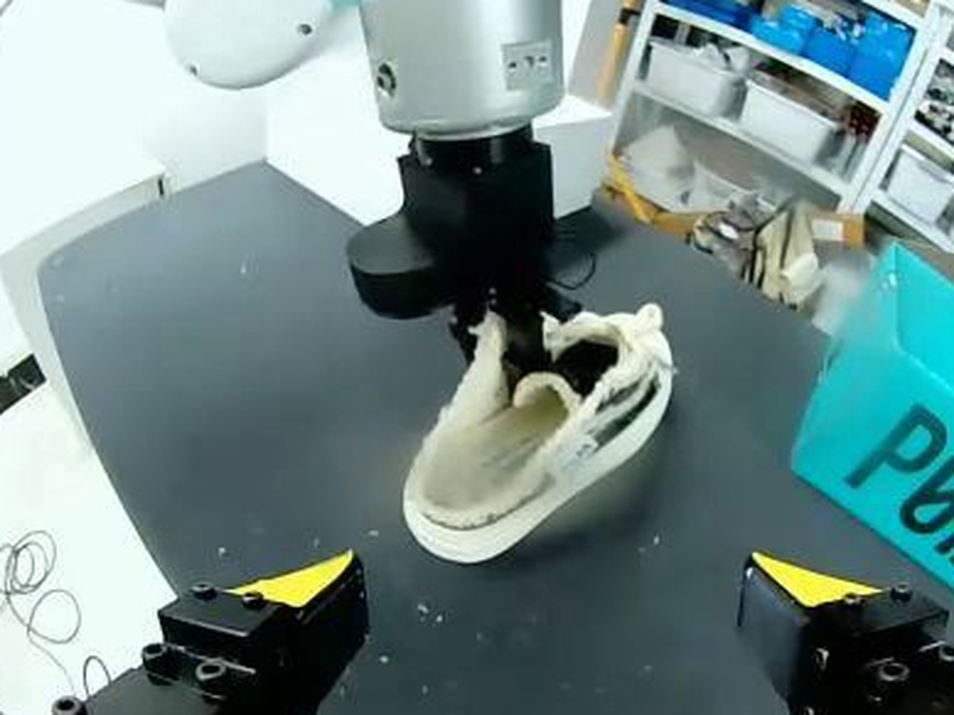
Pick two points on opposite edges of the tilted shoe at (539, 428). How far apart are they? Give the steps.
Real size ≈ 11.7 cm
Opposite edges: (477, 344), (586, 490)
Size in the image = √((586 - 477)² + (490 - 344)²) = 182 px
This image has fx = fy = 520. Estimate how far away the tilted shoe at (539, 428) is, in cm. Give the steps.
Distance from the camera = focal length × real size / size in the image = 520 × 11.7 / 182 = 33.4 cm
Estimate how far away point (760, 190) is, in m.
2.207
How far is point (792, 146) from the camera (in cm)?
183.2
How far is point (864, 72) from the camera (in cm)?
149.9
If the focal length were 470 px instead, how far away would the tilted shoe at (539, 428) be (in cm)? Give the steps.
Distance from the camera = focal length × real size / size in the image = 470 × 11.7 / 182 = 30.2 cm
